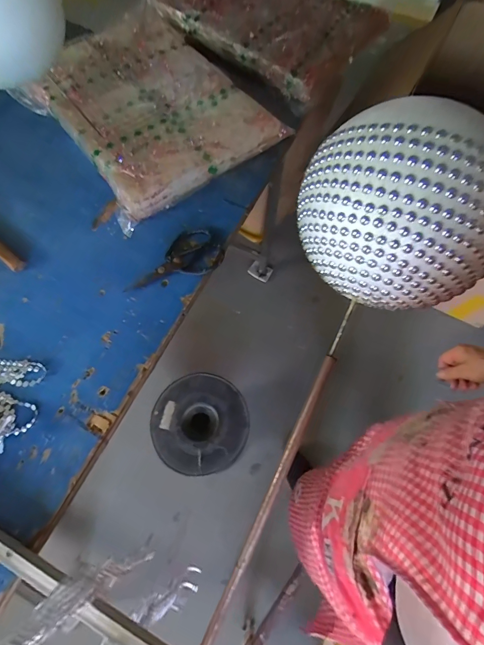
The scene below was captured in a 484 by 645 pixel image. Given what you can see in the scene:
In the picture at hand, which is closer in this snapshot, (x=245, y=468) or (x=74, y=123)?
(x=74, y=123)

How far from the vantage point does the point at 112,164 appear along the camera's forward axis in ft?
2.234

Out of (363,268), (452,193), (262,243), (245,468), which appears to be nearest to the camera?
(452,193)

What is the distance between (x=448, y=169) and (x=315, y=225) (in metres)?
0.111

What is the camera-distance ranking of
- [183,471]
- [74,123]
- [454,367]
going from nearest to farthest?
[454,367]
[74,123]
[183,471]

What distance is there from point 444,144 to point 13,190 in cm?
80.0

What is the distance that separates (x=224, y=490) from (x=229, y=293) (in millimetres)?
710

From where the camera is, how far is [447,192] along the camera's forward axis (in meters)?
0.259

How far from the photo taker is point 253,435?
122.6cm

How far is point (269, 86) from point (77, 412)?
85.7 centimetres

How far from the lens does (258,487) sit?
1.183 metres

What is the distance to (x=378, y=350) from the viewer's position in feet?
5.319

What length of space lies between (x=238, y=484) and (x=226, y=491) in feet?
0.138

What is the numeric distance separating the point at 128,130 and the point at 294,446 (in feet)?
2.274

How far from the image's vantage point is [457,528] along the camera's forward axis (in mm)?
216

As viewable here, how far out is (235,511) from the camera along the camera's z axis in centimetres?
116.0

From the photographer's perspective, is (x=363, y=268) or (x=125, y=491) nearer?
(x=363, y=268)

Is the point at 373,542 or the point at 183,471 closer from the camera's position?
the point at 373,542

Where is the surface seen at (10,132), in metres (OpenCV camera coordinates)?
(-0.530, -0.437, 0.804)

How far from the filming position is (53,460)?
520 millimetres

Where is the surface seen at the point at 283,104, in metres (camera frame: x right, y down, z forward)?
(0.102, -0.538, 0.848)

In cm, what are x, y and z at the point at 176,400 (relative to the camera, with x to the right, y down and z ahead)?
(-20.0, 23.7, 110.8)

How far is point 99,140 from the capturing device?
0.712 meters
